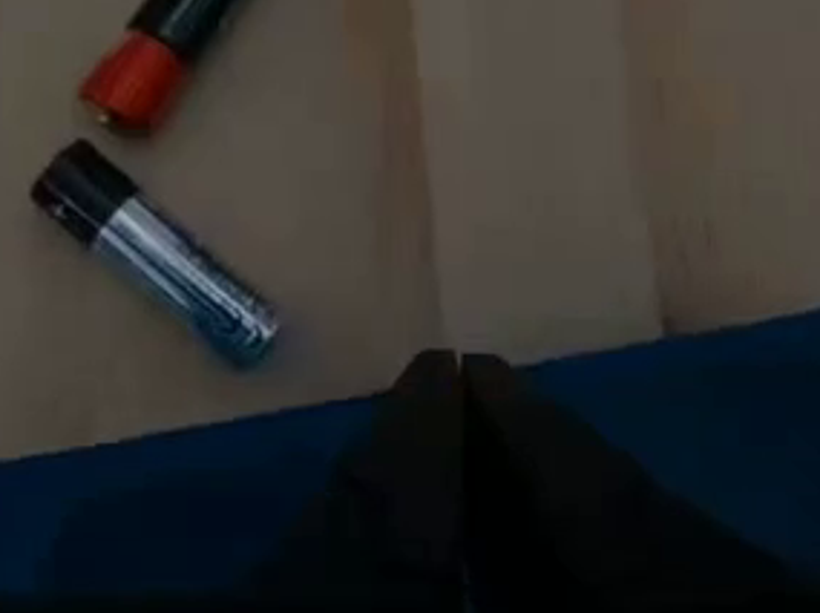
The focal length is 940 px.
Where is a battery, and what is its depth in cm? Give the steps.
Pixel: (87, 194)
Opposite edges: (52, 165), (270, 348)
Span in pixels = √((270 - 52)² + (348 - 165)²) = 285 px
Physical span ≈ 4.8 cm
Distance = focal length × physical span / span in pixels = 940 × 4.8 / 285 = 15.8 cm
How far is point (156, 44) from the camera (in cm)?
16.1
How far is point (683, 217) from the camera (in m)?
0.19
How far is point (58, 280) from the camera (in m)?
0.16
